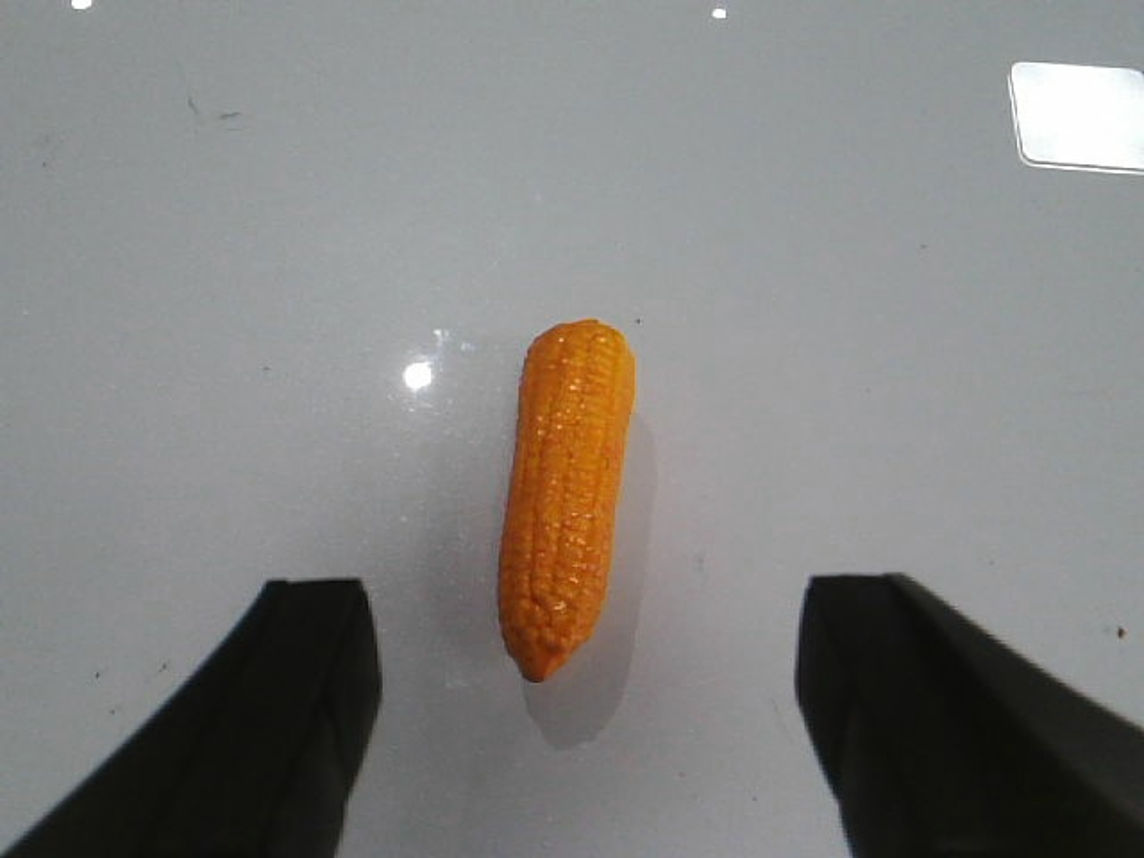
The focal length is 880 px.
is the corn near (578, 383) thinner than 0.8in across No.
